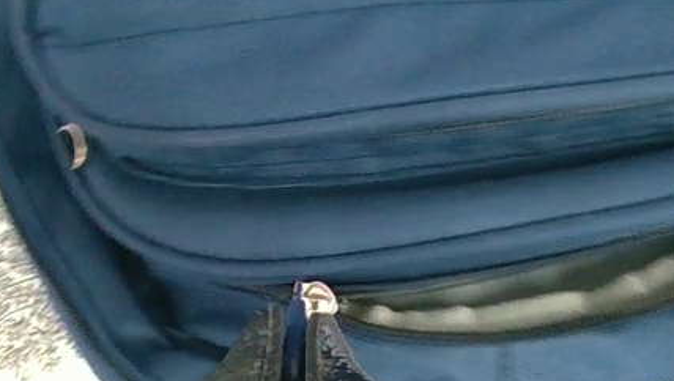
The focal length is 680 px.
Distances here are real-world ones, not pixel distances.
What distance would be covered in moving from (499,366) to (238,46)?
116mm

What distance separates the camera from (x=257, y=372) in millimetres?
100

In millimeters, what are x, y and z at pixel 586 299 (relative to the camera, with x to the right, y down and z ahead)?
(75, 33, 205)

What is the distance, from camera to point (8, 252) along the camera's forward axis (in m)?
0.287

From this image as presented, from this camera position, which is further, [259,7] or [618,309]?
[618,309]

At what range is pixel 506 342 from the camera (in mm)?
198

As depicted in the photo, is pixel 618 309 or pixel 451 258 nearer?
pixel 451 258

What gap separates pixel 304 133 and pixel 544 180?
0.062 meters

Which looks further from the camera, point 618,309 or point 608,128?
point 618,309

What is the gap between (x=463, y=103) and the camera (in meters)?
0.166

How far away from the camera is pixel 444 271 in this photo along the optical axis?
0.181 meters

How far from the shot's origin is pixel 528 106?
16.6cm

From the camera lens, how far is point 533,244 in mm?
172

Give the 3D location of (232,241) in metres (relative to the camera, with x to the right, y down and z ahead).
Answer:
(-0.028, 0.013, 0.175)

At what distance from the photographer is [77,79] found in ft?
0.555

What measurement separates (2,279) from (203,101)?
6.84 inches

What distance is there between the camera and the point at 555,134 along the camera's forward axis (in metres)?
0.174

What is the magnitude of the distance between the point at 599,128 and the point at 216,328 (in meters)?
0.123

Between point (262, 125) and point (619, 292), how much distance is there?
12.1 centimetres

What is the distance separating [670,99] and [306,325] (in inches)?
4.16

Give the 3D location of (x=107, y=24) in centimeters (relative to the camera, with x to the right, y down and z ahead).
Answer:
(-5.9, -4.2, 17.3)
